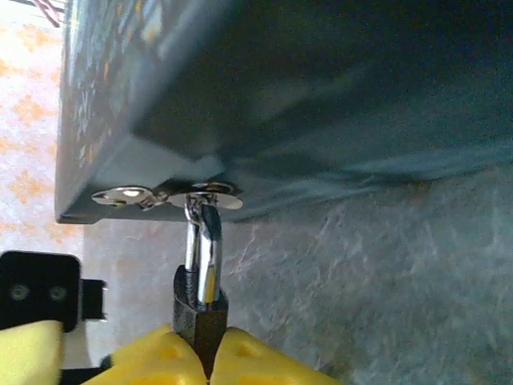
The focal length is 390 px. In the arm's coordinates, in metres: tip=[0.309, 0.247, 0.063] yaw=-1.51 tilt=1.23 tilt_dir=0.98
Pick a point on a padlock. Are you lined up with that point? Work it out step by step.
Padlock: at (192, 311)
Spot straight below the gripper: (359, 338)
Error right in the picture ≈ 0.006 m (as if seen from straight overhead; perspective puts the point's pixel left of the landing spot)
Error up in the picture ≈ 0.011 m
Picture right, in the arm's axes = (cos(yaw), sin(yaw)) = (cos(-1.51), sin(-1.51)) = (0.061, -0.998)
Picture up, in the arm's axes = (-sin(yaw), cos(yaw)) = (0.998, 0.061)
Move = error right × picture right + error up × picture up = 0.006 × (0.061, -0.998) + 0.011 × (0.998, 0.061) = (0.011, -0.005) m
New position = tip + move = (0.309, 0.247) + (0.011, -0.005) = (0.320, 0.242) m
Length of the move = √(0.011² + (-0.005)²) = 0.012 m
Lined up (within 0.02 m)? 0.012 < 0.02, so yes
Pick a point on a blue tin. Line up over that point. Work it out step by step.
Blue tin: at (336, 72)
Spot straight below the gripper: (359, 338)
Error right in the picture ≈ 0.057 m (as if seen from straight overhead; perspective puts the point's pixel left of the landing spot)
Error up in the picture ≈ 0.042 m
Picture right, in the arm's axes = (cos(yaw), sin(yaw)) = (cos(-1.51), sin(-1.51)) = (0.061, -0.998)
Picture up, in the arm's axes = (-sin(yaw), cos(yaw)) = (0.998, 0.061)
Move = error right × picture right + error up × picture up = 0.057 × (0.061, -0.998) + 0.042 × (0.998, 0.061) = (0.045, -0.054) m
New position = tip + move = (0.309, 0.247) + (0.045, -0.054) = (0.354, 0.193) m
Length of the move = √(0.045² + (-0.054)²) = 0.070 m
Lined up before the move (within 0.02 m)? 0.070 ≥ 0.02, so no
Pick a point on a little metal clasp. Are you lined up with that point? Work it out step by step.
Little metal clasp: at (212, 193)
Spot straight below the gripper: (359, 338)
Error right in the picture ≈ 0.005 m (as if seen from straight overhead; perspective puts the point's pixel left of the landing spot)
Error up in the picture ≈ 0.038 m
Picture right, in the arm's axes = (cos(yaw), sin(yaw)) = (cos(-1.51), sin(-1.51)) = (0.061, -0.998)
Picture up, in the arm's axes = (-sin(yaw), cos(yaw)) = (0.998, 0.061)
Move = error right × picture right + error up × picture up = 0.005 × (0.061, -0.998) + 0.038 × (0.998, 0.061) = (0.038, -0.003) m
New position = tip + move = (0.309, 0.247) + (0.038, -0.003) = (0.347, 0.244) m
Length of the move = √(0.038² + (-0.003)²) = 0.038 m
Lined up (within 0.02 m)? 0.038 ≥ 0.02, so no
